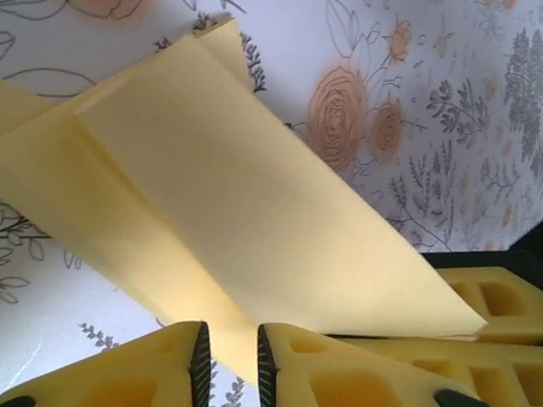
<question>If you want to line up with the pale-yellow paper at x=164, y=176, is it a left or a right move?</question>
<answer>left</answer>
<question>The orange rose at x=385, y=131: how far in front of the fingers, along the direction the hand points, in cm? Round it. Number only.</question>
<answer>12</answer>
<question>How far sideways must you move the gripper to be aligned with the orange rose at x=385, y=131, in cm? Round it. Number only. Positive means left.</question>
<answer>-7</answer>
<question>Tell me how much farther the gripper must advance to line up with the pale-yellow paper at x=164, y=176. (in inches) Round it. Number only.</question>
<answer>1</answer>
